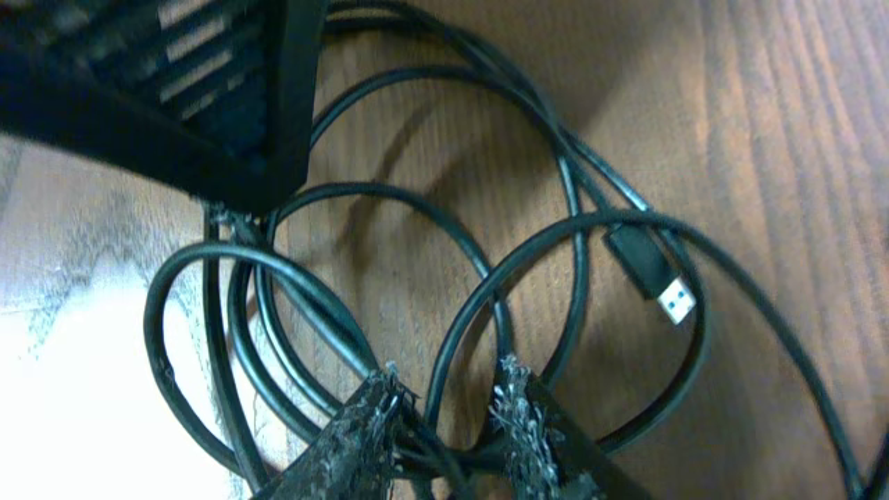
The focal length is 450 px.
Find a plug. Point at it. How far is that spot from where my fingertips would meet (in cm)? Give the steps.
Where the fingertips would meet: pixel (439, 413), depth ≈ 9.5 cm
Plug: pixel (631, 243), depth ≈ 15.5 cm
Forward = object depth - fingertip depth = 15.5 - 9.5 = 6.0 cm
Right of the fingertips ≈ 6.6 cm
Down from the fingertips ≈ -3.6 cm
Distance = sqrt(forward^2 + right^2 + down^2) = sqrt(6.0^2 + 6.6^2 + (-3.6)^2) = 9.6 cm
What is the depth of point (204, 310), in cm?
14.1
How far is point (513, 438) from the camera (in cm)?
8.6
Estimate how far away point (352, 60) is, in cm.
16.9
